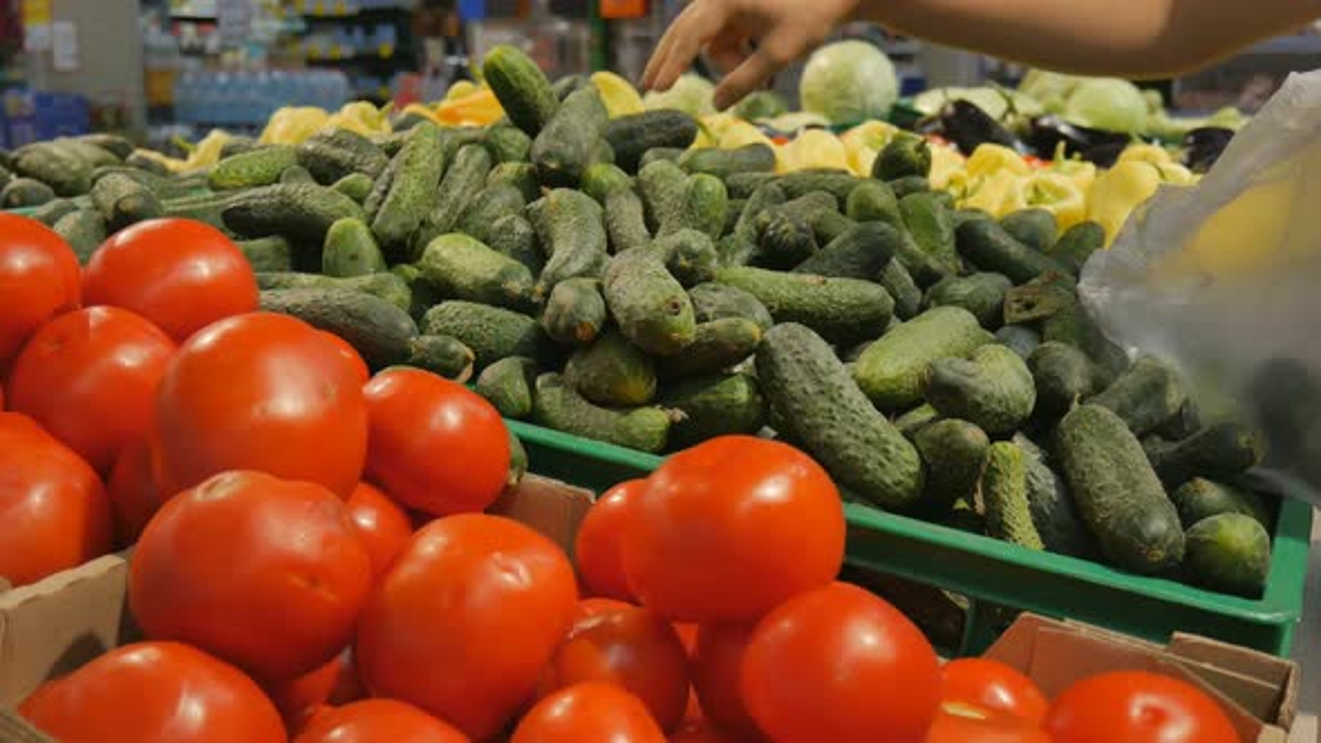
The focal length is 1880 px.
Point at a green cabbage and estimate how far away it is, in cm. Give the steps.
Position in the image: (849, 83)
Opposite edges: (800, 83), (898, 81)
Apparent size = √((898 − 800)² + (83 − 81)²) = 98 px
Physical size ≈ 15.3 cm
Distance from the camera = focal length × physical size / apparent size = 1880 × 15.3 / 98 = 293.5 cm
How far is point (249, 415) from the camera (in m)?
0.97
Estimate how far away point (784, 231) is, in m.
1.42
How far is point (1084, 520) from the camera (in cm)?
120.2
